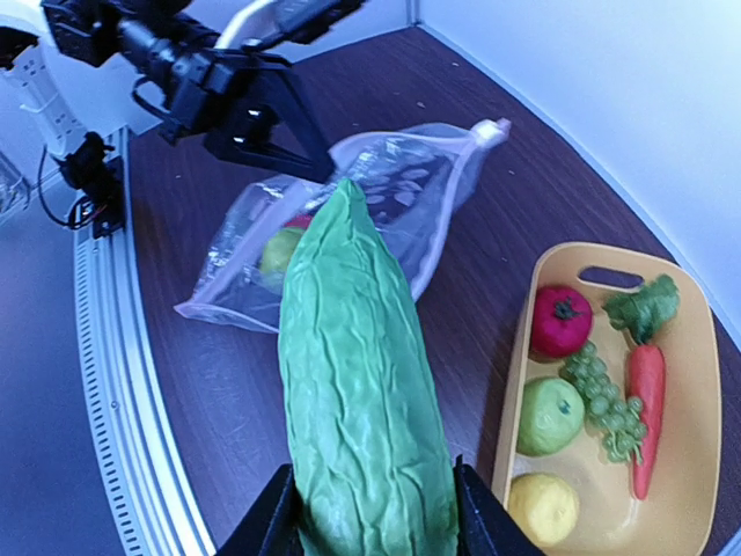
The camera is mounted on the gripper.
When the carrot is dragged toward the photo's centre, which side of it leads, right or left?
left

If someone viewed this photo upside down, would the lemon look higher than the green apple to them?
yes

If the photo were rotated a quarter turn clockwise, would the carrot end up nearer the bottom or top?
bottom

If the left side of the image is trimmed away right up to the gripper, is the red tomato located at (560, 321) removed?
no

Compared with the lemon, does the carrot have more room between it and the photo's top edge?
no

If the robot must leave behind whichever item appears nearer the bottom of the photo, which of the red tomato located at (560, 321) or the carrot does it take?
the red tomato

